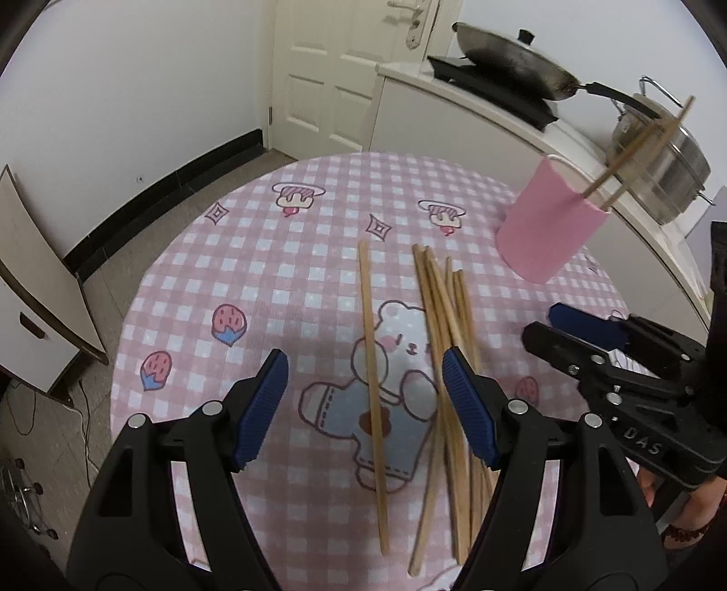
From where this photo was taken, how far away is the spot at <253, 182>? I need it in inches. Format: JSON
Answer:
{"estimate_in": 10.6}
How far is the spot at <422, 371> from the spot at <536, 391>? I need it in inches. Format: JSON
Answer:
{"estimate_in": 4.1}
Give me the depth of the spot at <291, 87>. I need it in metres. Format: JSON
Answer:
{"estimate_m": 1.154}
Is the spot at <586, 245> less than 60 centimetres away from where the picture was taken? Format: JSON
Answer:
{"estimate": true}
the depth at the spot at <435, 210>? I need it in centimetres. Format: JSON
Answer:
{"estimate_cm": 28.8}
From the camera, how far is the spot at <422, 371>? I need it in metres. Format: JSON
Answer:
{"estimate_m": 0.185}
